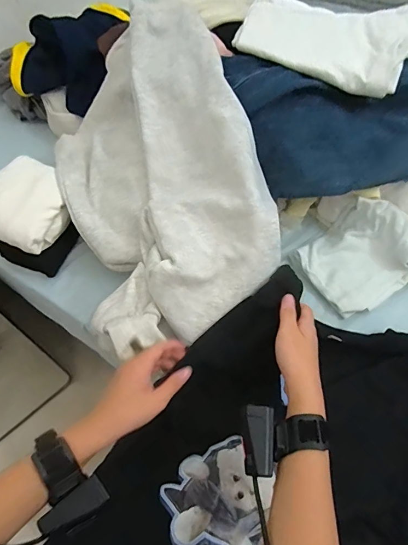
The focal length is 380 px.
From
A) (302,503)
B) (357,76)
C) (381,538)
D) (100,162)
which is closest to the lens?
(302,503)

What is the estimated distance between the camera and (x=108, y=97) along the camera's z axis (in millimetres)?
681

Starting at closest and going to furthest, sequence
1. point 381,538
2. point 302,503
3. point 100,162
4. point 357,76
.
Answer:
1. point 302,503
2. point 381,538
3. point 357,76
4. point 100,162

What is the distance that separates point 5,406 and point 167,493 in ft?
3.256

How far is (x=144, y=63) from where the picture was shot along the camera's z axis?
0.611 meters

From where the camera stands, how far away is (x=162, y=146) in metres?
0.584

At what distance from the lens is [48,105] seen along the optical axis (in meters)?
0.800

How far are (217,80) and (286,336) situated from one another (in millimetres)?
365

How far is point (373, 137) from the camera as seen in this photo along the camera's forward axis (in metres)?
0.597

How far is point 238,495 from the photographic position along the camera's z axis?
1.625ft

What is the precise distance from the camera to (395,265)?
1.938ft

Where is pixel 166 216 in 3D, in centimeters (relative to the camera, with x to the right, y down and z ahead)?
(-5.3, -7.9, 54.8)

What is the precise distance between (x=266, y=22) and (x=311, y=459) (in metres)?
0.647

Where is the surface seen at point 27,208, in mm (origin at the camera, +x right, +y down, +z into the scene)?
(-283, -101, 616)

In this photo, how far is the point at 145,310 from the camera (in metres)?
0.526

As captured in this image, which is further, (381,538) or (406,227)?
(406,227)

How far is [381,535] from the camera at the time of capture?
1.516ft

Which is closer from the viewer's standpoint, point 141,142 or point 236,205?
point 236,205

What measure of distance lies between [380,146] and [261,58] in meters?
0.225

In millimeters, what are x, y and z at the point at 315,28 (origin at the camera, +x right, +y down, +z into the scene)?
(185, -401, 644)

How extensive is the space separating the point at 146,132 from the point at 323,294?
371 mm

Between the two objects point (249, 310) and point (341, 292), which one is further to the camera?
point (341, 292)

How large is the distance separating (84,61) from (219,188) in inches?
20.55
